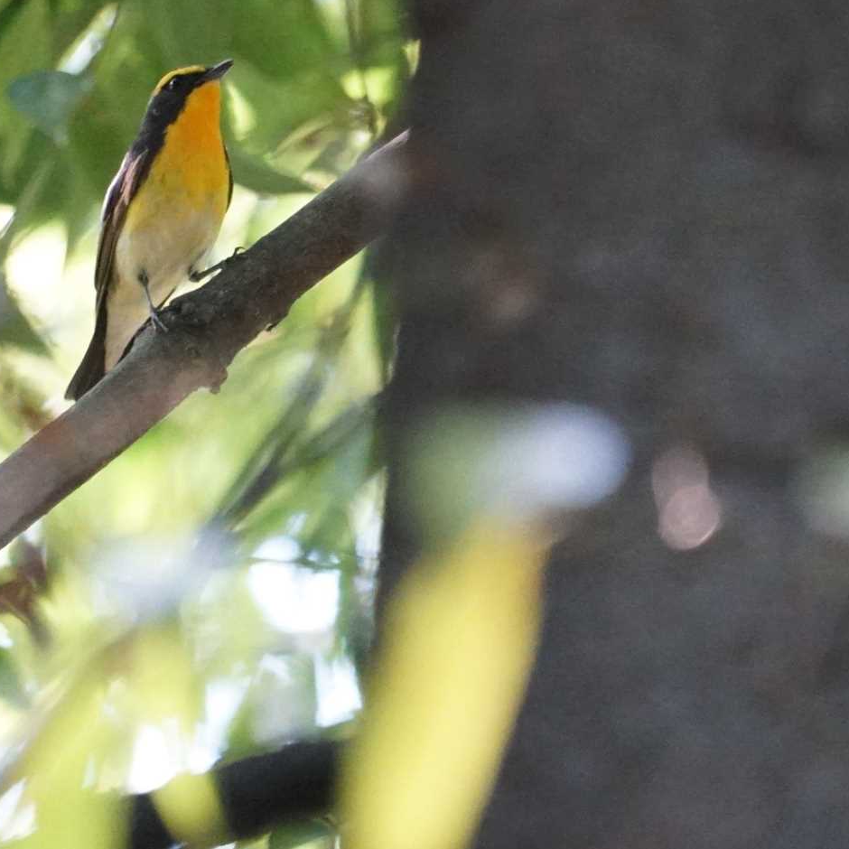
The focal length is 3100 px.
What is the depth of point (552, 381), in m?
0.380
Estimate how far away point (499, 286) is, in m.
0.383
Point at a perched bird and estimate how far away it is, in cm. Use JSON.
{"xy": [158, 211], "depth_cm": 103.3}
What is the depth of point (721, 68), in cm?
38.0
